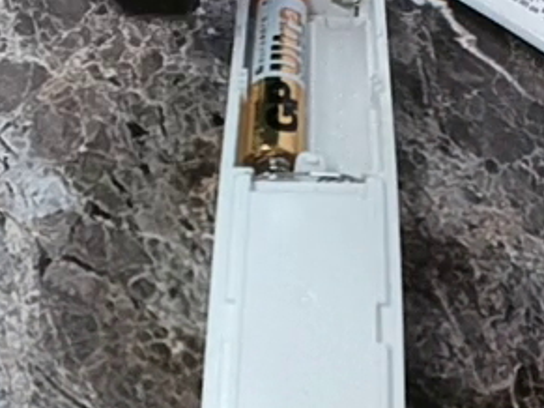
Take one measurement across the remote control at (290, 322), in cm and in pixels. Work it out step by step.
Physical size ≈ 2.9 cm
Opposite edges: (208, 322), (402, 322)
Apparent size = 402 − 208 = 194 px
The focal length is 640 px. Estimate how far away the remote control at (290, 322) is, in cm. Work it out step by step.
Distance from the camera = focal length × physical size / apparent size = 640 × 2.9 / 194 = 9.6 cm
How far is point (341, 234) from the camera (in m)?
0.098
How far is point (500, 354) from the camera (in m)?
0.116
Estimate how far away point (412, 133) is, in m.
0.135
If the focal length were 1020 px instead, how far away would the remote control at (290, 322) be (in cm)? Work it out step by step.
Distance from the camera = focal length × physical size / apparent size = 1020 × 2.9 / 194 = 15.2 cm
